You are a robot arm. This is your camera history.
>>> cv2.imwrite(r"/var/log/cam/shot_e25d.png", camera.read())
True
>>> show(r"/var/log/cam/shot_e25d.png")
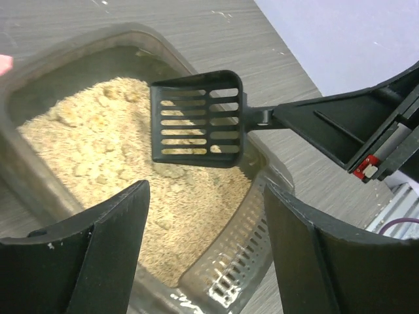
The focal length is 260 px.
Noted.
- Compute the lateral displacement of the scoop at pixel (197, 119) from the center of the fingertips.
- Approximately 1.1 centimetres to the left.
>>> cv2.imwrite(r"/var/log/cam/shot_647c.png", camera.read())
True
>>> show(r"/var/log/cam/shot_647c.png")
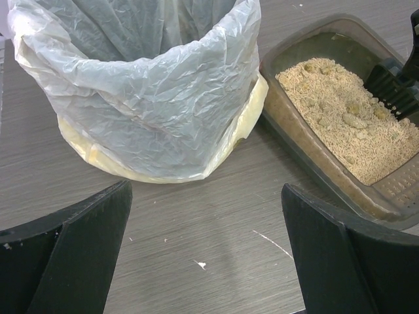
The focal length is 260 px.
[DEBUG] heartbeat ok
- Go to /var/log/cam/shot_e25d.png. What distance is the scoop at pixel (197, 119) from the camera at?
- I'd say 28.1 centimetres.
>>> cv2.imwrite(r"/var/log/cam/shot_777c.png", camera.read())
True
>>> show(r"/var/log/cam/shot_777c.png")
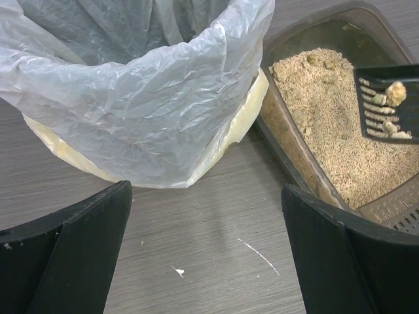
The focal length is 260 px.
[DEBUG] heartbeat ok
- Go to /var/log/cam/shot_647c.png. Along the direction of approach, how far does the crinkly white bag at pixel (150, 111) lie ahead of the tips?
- The crinkly white bag at pixel (150, 111) is 8.9 centimetres ahead.
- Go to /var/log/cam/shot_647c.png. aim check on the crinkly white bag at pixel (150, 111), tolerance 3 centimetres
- no
